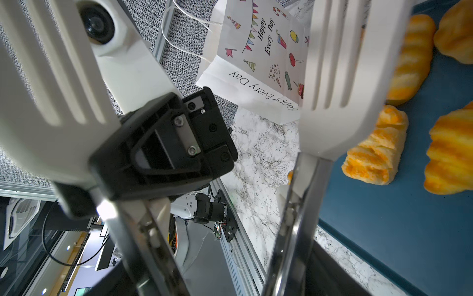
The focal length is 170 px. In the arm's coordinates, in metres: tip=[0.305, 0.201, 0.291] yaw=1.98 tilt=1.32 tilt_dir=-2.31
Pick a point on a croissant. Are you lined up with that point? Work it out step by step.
Croissant: at (372, 160)
Spot straight below the gripper: (405, 251)
Offset right in the image: about 0.026 m, ignoring height (the point only appears left of the landing spot because of the viewpoint)
Offset up in the image: about 0.099 m
Image right, in the arm's axes = (cos(yaw), sin(yaw)) = (cos(1.98), sin(1.98)) = (-0.398, 0.917)
Image up, in the arm's axes = (-sin(yaw), cos(yaw)) = (-0.917, -0.398)
Move = offset right * image right + offset up * image up = 0.026 * (-0.398, 0.917) + 0.099 * (-0.917, -0.398) = (-0.101, -0.016) m
New position = tip + move = (0.305, 0.201) + (-0.101, -0.016) = (0.204, 0.185) m
Distance to move = sqrt((-0.101)^2 + (-0.016)^2) = 0.102 m
Lined up (within 0.02 m)? 0.102 >= 0.02, so no
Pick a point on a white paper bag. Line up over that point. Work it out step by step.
White paper bag: at (252, 69)
Spot straight below the gripper: (405, 251)
Offset right in the image: about -0.039 m
Offset up in the image: about 0.271 m
Image right, in the arm's axes = (cos(yaw), sin(yaw)) = (cos(1.98), sin(1.98)) = (-0.398, 0.917)
Image up, in the arm's axes = (-sin(yaw), cos(yaw)) = (-0.917, -0.398)
Move = offset right * image right + offset up * image up = -0.039 * (-0.398, 0.917) + 0.271 * (-0.917, -0.398) = (-0.233, -0.144) m
New position = tip + move = (0.305, 0.201) + (-0.233, -0.144) = (0.072, 0.057) m
Distance to move = sqrt((-0.233)^2 + (-0.144)^2) = 0.274 m
Lined up before the move (within 0.02 m)? 0.274 >= 0.02, so no
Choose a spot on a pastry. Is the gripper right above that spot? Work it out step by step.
Pastry: at (413, 67)
Spot straight below the gripper: (405, 251)
Offset right in the image: about 0.118 m
Offset up in the image: about 0.199 m
Image right, in the arm's axes = (cos(yaw), sin(yaw)) = (cos(1.98), sin(1.98)) = (-0.398, 0.917)
Image up, in the arm's axes = (-sin(yaw), cos(yaw)) = (-0.917, -0.398)
Move = offset right * image right + offset up * image up = 0.118 * (-0.398, 0.917) + 0.199 * (-0.917, -0.398) = (-0.229, 0.029) m
New position = tip + move = (0.305, 0.201) + (-0.229, 0.029) = (0.076, 0.230) m
Distance to move = sqrt((-0.229)^2 + 0.029^2) = 0.231 m
Lined up (within 0.02 m)? 0.231 >= 0.02, so no
